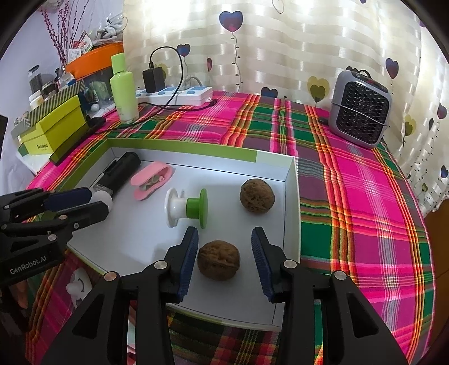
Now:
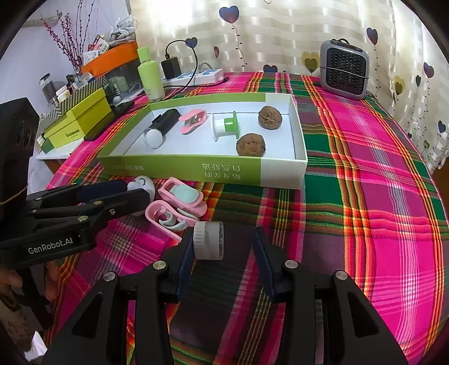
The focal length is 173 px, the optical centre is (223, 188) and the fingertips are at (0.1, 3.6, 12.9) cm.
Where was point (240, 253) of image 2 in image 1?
out of view
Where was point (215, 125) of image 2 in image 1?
[171, 207]
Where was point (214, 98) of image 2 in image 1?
[184, 147]
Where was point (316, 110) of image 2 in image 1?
[322, 172]
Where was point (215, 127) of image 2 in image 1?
[171, 211]
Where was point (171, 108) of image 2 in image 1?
[132, 150]
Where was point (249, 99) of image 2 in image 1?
[231, 154]
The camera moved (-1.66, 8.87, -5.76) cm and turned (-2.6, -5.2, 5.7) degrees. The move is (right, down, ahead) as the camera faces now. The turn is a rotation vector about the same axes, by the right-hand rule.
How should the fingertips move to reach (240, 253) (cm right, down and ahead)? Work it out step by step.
In image 1: out of view, so can't triangulate
Estimated depth ~ 12.1 cm
Right of the camera ~ 1.3 cm
Down from the camera ~ 4.8 cm
Offset = (right, down, depth) - fingertips = (1.3, 4.8, 12.1) - (0.1, 3.6, 12.9) = (1.2, 1.2, -0.8) cm
Between the fingers? yes
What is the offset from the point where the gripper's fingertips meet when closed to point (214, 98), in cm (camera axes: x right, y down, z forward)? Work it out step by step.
In image 1: (184, 147)
Lens distortion: too large to triangulate
Estimated depth ~ 23.9 cm
Right of the camera ~ -1.4 cm
Down from the camera ~ -13.7 cm
Offset = (right, down, depth) - fingertips = (-1.4, -13.7, 23.9) - (0.1, 3.6, 12.9) = (-1.5, -17.3, 11.0) cm
Between the fingers? no
